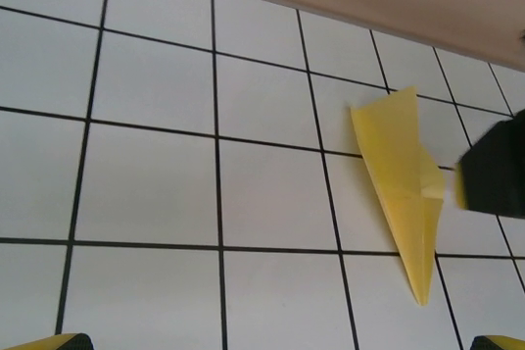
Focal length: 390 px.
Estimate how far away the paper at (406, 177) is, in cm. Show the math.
True size ≈ 16.8 cm
Edges: (381, 99), (433, 259)
Apparent size = √((433 − 381)² + (259 − 99)²) = 168 px
Distance = focal length × true size ÷ apparent size = 390 × 16.8 ÷ 168 = 39.0 cm
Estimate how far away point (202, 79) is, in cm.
35.0
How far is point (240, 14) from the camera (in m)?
0.409
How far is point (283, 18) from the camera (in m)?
0.430
